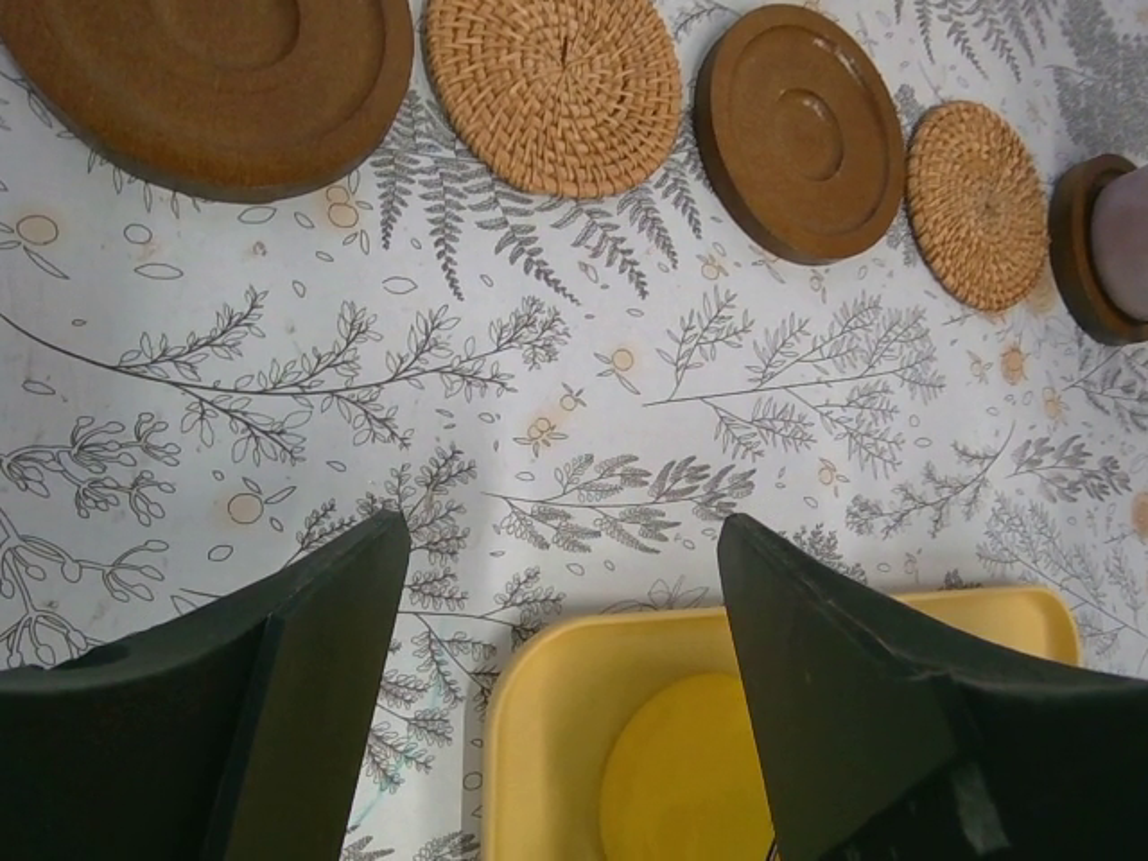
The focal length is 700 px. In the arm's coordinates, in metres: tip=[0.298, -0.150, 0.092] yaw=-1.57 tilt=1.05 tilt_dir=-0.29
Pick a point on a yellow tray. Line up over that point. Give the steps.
Yellow tray: at (576, 686)
Spot straight below the gripper: (448, 522)
Offset right in the picture ≈ 0.044 m
Offset up in the picture ≈ -0.055 m
Picture right, in the arm's axes = (cos(yaw), sin(yaw)) = (cos(-1.57), sin(-1.57)) = (0.001, -1.000)
Picture up, in the arm's axes = (-sin(yaw), cos(yaw)) = (1.000, 0.001)
Move = offset right × picture right + offset up × picture up = 0.044 × (0.001, -1.000) + (-0.055) × (1.000, 0.001) = (-0.055, -0.044) m
Target = tip + move = (0.298, -0.150) + (-0.055, -0.044) = (0.243, -0.194) m
Distance to move = √((-0.055)² + (-0.044)²) = 0.070 m
Lined up already (within 0.02 m)? 0.070 ≥ 0.02, so no
